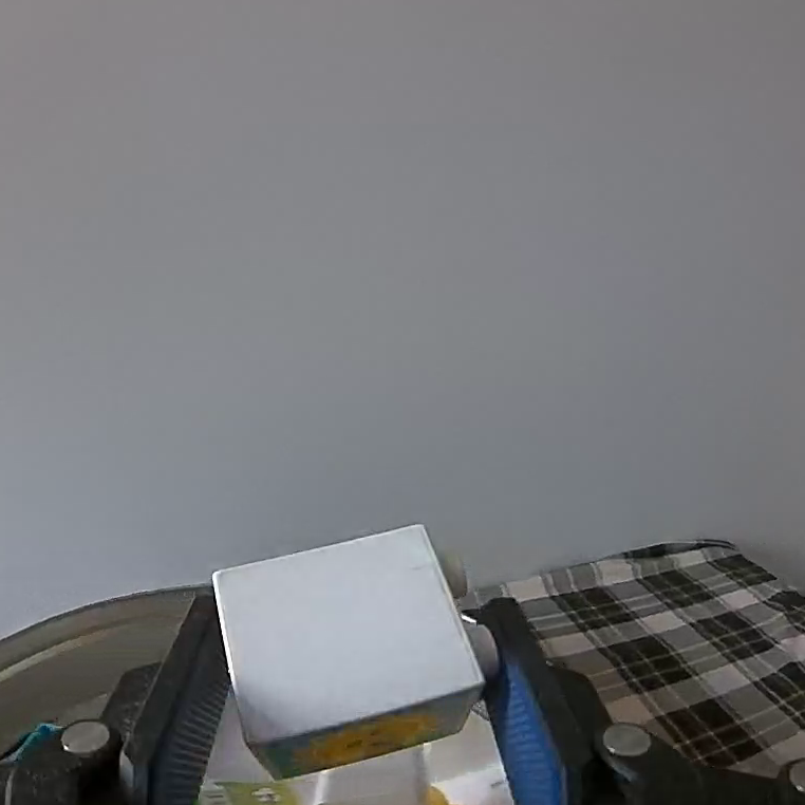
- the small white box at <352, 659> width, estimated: 3.6 cm.
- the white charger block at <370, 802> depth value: 17.6 cm.
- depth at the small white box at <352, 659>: 9.4 cm.
